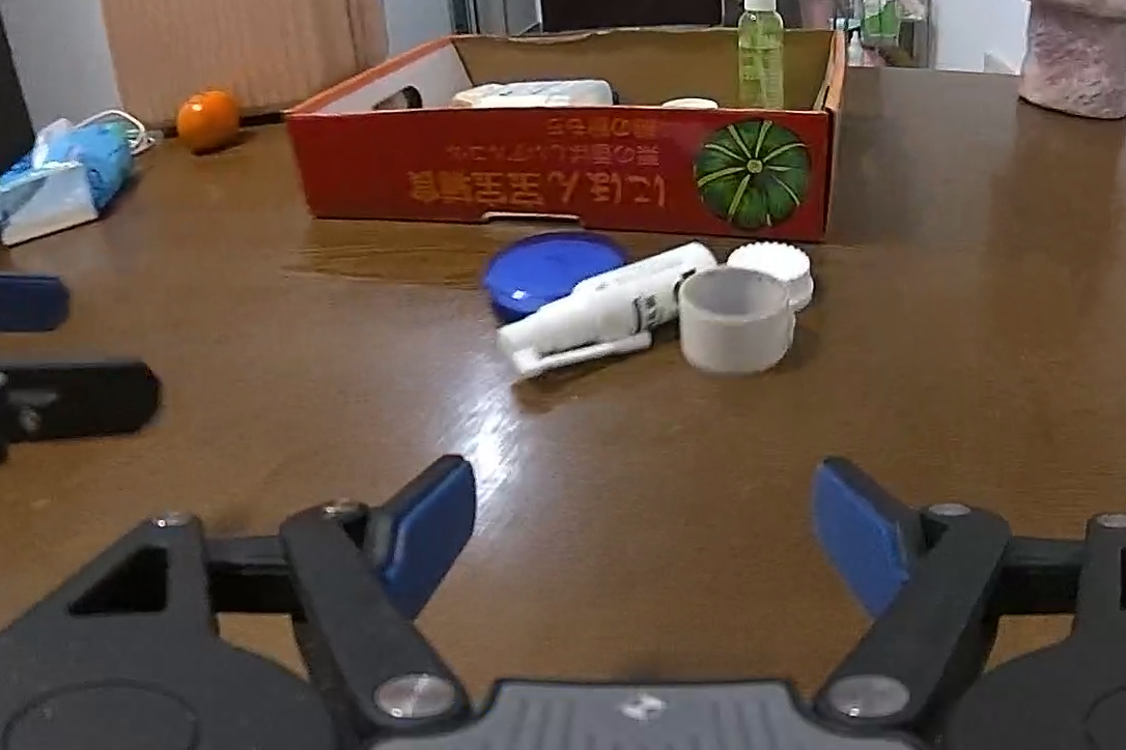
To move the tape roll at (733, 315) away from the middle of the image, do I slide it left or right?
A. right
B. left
A. right
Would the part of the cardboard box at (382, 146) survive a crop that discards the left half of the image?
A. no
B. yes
A. no
